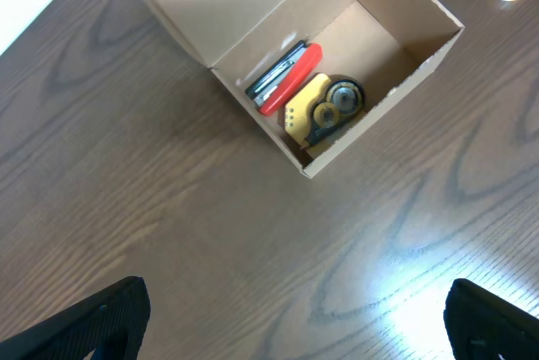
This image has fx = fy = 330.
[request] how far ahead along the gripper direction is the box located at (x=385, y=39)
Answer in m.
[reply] Estimated 0.350 m.
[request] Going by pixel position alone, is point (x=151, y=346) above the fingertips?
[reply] No.
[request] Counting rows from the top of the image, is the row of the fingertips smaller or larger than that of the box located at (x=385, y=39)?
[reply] The row number is larger for the fingertips.
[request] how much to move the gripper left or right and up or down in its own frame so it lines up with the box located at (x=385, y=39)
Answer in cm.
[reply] It's 11.0 cm to the right and 5.4 cm up in the gripper's frame.
